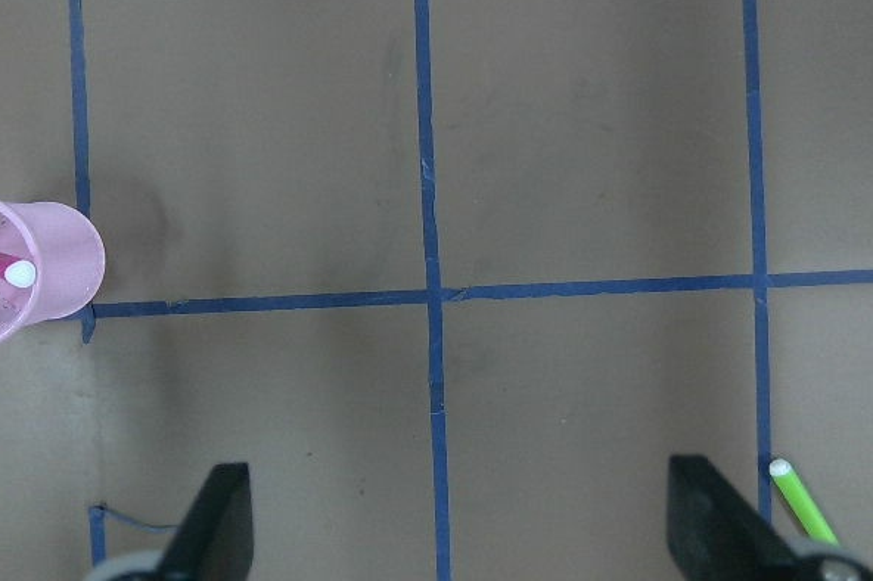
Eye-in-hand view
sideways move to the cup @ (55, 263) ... Left by 218 millimetres.
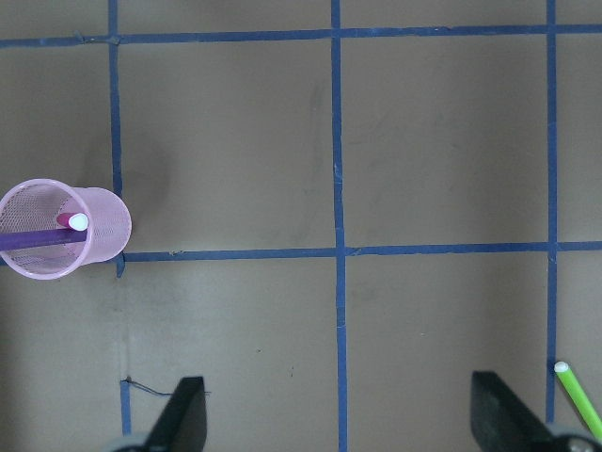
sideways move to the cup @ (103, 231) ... Left by 200 millimetres.
